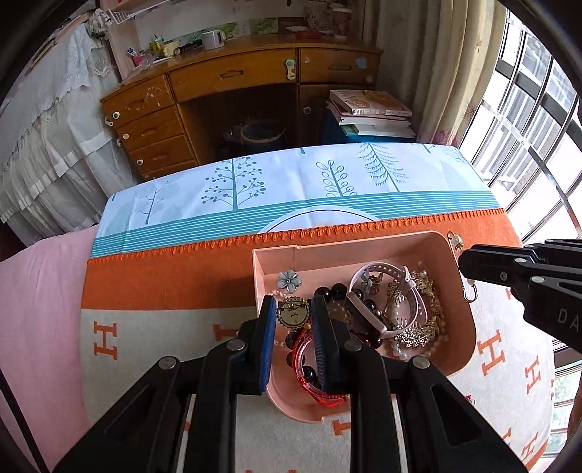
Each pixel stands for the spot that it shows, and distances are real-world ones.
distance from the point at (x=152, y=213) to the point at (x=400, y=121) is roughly 75.8 centimetres
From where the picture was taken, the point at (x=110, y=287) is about 21.0 centimetres away.
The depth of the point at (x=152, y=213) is 26.3 centimetres.
